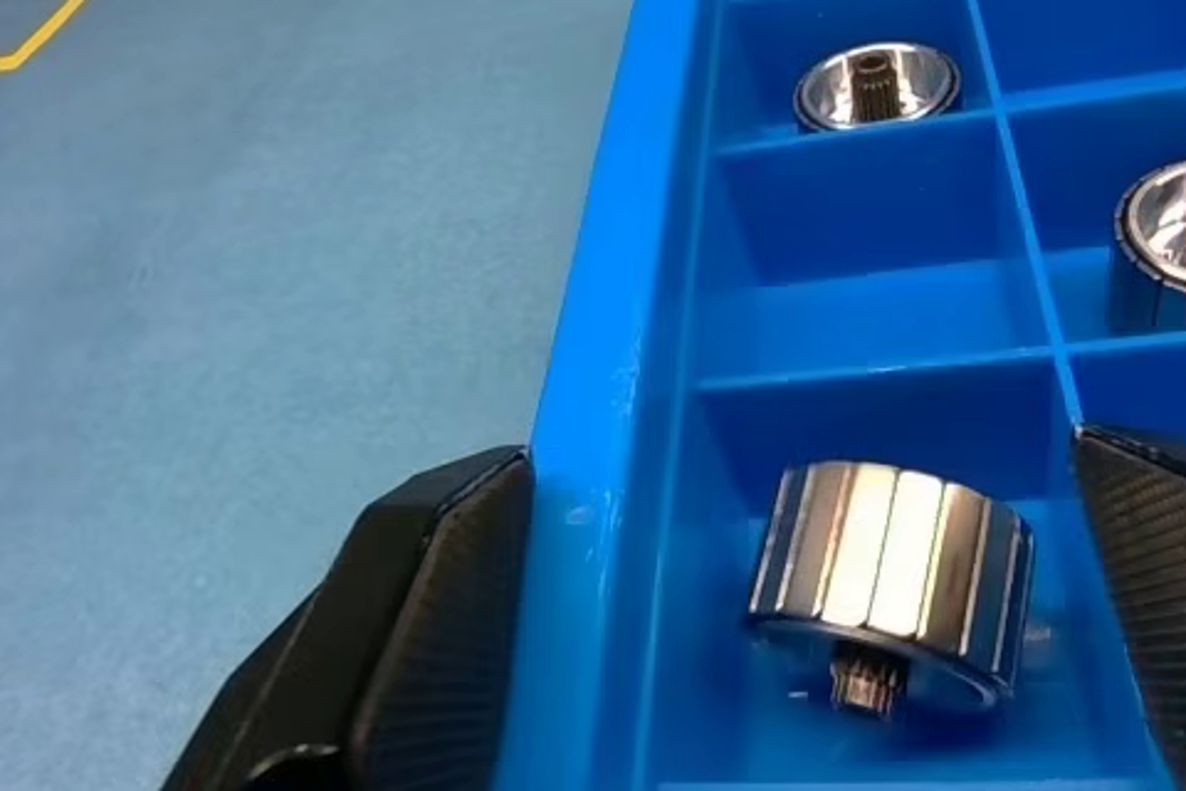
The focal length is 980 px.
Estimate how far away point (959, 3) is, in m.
0.193
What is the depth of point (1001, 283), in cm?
17.3
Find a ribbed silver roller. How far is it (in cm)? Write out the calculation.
Location: (893, 579)
Endpoints: (759, 566), (1023, 619)
Size in the image = √((1023 - 759)² + (619 - 566)²) = 269 px
Physical size ≈ 3.2 cm
Distance from the camera = focal length × physical size / size in the image = 980 × 3.2 / 269 = 11.7 cm
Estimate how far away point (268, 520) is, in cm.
21.1
